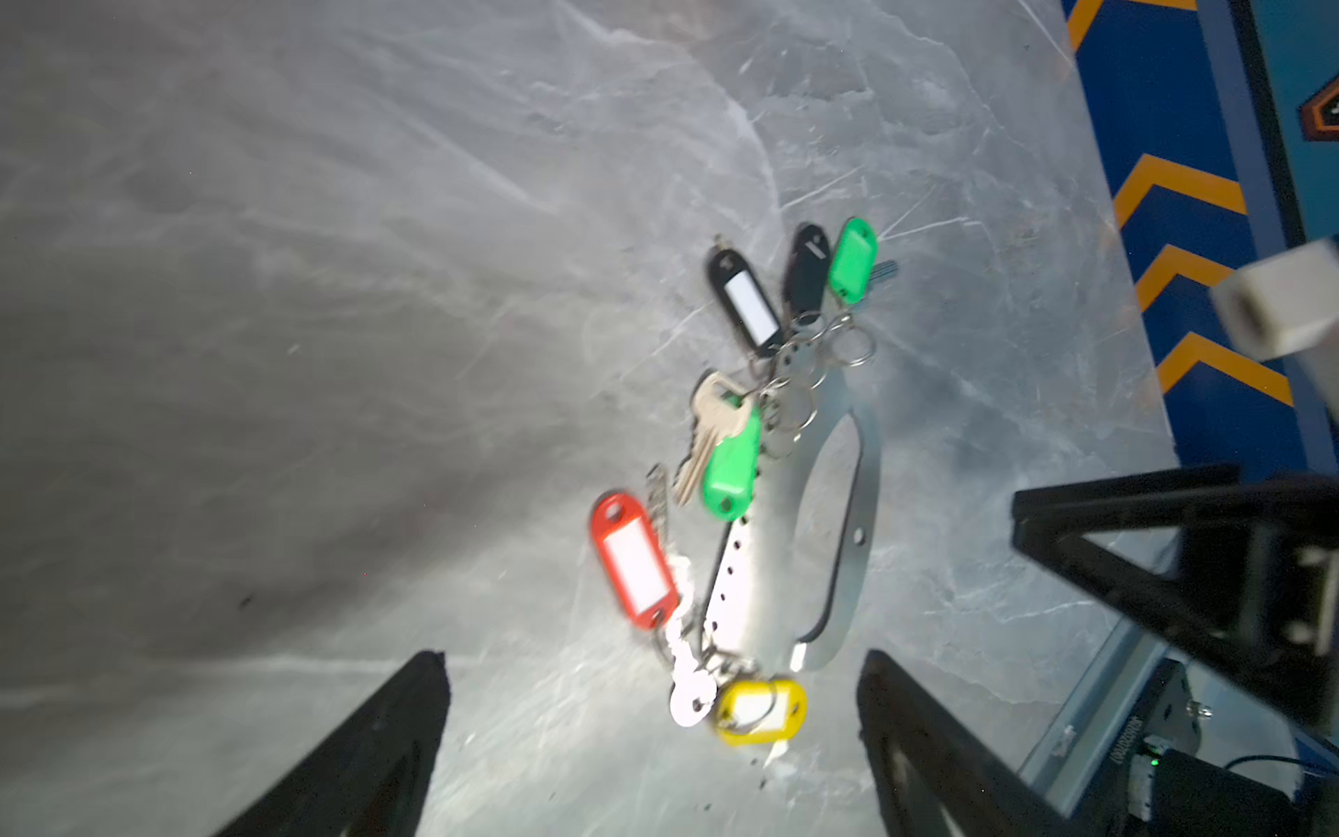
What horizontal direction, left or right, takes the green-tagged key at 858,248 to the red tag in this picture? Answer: left
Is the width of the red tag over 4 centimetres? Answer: no
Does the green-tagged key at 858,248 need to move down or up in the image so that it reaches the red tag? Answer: down
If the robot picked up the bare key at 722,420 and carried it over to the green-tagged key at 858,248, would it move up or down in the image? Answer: up
